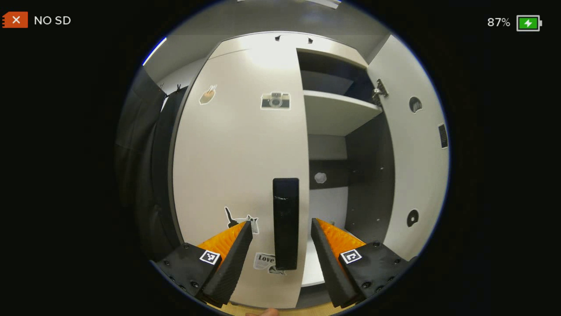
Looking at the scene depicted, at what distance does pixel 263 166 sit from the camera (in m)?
0.185

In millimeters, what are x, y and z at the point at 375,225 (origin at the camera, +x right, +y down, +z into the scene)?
(300, 234, 316)

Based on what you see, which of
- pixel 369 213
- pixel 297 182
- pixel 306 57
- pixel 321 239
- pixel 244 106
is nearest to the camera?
pixel 321 239

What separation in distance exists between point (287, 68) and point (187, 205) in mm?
334

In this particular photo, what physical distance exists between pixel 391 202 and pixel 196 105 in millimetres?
515

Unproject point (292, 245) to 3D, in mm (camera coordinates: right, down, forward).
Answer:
(14, 114, 135)

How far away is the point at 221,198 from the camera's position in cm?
17.3

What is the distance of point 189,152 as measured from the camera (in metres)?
0.180

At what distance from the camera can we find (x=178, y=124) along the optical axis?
0.187 metres

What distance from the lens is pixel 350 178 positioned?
50.7cm

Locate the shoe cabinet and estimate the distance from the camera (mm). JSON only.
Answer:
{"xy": [245, 57], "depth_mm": 230}

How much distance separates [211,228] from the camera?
163mm

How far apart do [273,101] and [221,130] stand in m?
0.097

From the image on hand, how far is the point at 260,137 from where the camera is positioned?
0.193 meters

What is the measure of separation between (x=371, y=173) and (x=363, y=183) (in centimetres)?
6.1

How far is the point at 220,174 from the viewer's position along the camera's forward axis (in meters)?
0.179

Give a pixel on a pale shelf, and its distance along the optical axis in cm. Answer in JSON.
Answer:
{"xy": [337, 112], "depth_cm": 32.0}

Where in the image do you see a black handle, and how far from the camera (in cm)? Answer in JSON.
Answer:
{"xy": [285, 224], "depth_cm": 13.8}

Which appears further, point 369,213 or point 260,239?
point 369,213

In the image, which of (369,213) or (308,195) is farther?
(369,213)
